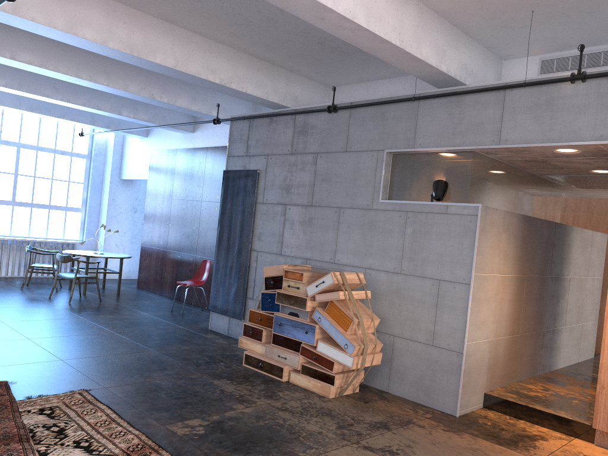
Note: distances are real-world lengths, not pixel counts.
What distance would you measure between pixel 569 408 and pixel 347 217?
3188 millimetres

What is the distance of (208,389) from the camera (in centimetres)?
533

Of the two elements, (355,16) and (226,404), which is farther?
(226,404)

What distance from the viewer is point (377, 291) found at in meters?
6.06

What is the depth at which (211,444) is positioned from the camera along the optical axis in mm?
4015

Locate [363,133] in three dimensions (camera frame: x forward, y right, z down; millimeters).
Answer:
(6350, 449, -1275)

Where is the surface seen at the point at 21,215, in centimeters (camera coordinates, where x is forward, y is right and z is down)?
(1200, -696, -54)

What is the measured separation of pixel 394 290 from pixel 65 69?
532 cm

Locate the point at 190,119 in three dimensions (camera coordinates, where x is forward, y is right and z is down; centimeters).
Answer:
(1080, -278, -247)

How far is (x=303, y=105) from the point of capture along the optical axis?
7866mm

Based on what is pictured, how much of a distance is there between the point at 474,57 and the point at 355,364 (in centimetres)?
357

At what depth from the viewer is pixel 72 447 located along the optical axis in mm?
3658

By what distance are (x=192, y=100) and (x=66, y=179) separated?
582cm

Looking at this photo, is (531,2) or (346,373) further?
(346,373)

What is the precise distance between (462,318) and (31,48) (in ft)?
20.7

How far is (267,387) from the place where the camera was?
559 cm

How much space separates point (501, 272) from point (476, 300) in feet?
1.92

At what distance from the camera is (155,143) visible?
11.9 m

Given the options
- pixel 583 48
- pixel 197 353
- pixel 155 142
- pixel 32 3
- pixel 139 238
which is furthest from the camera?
pixel 139 238

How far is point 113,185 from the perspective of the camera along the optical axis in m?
13.0

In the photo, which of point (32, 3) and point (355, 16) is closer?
point (355, 16)

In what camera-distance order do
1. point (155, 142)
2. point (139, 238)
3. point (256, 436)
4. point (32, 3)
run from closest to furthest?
point (256, 436), point (32, 3), point (155, 142), point (139, 238)

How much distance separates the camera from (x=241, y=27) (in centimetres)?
609
